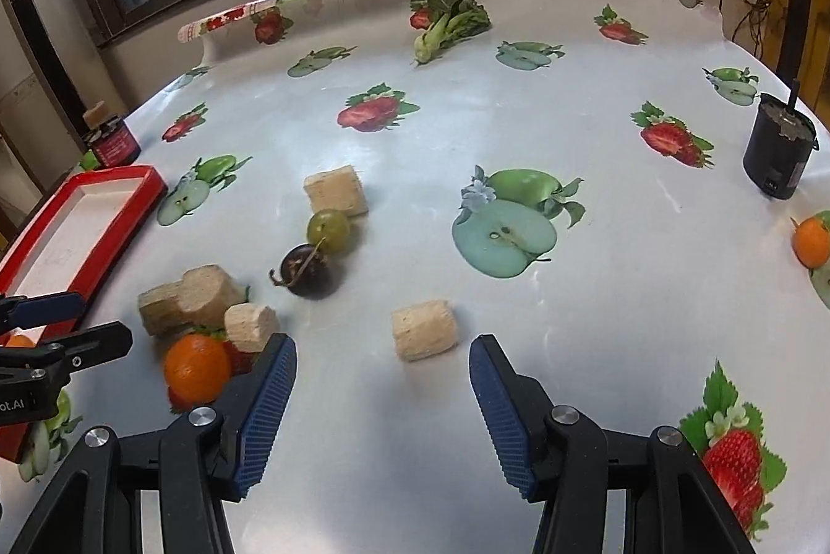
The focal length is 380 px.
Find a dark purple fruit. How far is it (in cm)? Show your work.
Pixel: (307, 274)
Endpoints: (285, 286), (326, 261)
Size in pixels = √((326 − 285)² + (286 − 261)²) = 48 px
Real size ≈ 2.5 cm
Depth = focal length × real size / size in pixels = 380 × 2.5 / 48 = 19.8 cm
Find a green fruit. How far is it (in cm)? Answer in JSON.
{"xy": [499, 238], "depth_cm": 20.9}
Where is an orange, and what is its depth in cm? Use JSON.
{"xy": [196, 363], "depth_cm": 16.1}
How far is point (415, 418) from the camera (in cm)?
15.4
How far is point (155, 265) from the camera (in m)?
0.257
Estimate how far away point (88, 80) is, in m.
1.376
